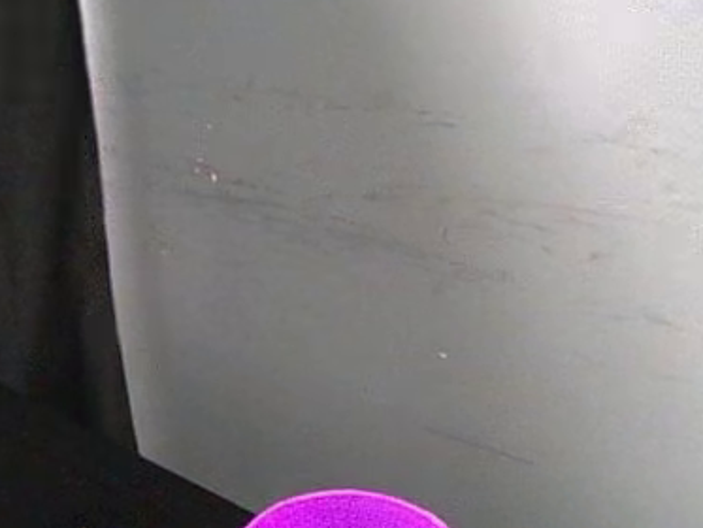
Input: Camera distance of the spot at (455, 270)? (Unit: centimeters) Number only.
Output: 75.7
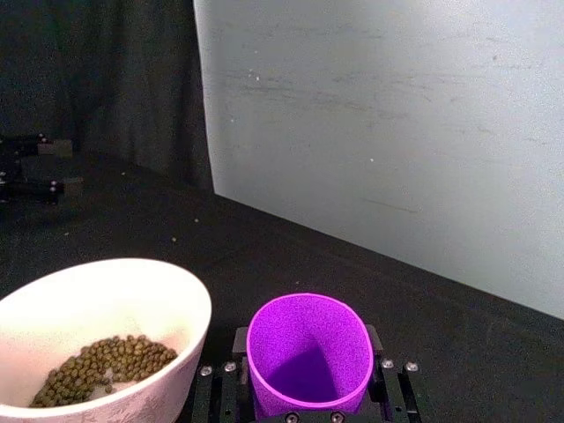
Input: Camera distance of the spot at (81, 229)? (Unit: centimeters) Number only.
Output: 47.5
